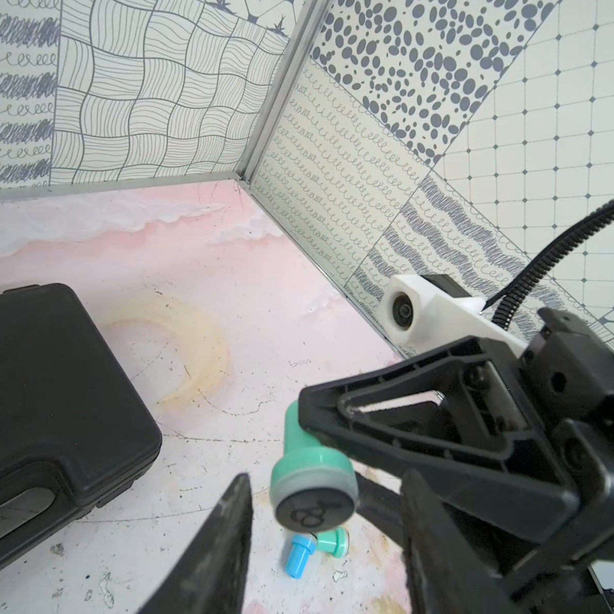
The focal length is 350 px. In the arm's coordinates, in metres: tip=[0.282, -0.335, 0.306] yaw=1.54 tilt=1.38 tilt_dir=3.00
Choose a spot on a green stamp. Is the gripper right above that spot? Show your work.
Green stamp: at (314, 496)
Going straight down, the gripper lands at: (319, 499)
Gap right in the image ≈ -0.001 m
Gap up in the image ≈ 0.002 m
Image right, in the arm's axes = (cos(yaw), sin(yaw)) = (cos(1.54), sin(1.54)) = (0.031, 1.000)
Image up, in the arm's axes = (-sin(yaw), cos(yaw)) = (-1.000, 0.031)
Move = gap right × image right + gap up × image up = -0.001 × (0.031, 1.000) + 0.002 × (-1.000, 0.031) = (-0.002, -0.001) m
Goal = tip + move = (0.282, -0.335) + (-0.002, -0.001) = (0.280, -0.336) m
Length of the move = √((-0.002)² + (-0.001)²) = 0.002 m
Lined up (within 0.02 m)? 0.002 < 0.02, so yes
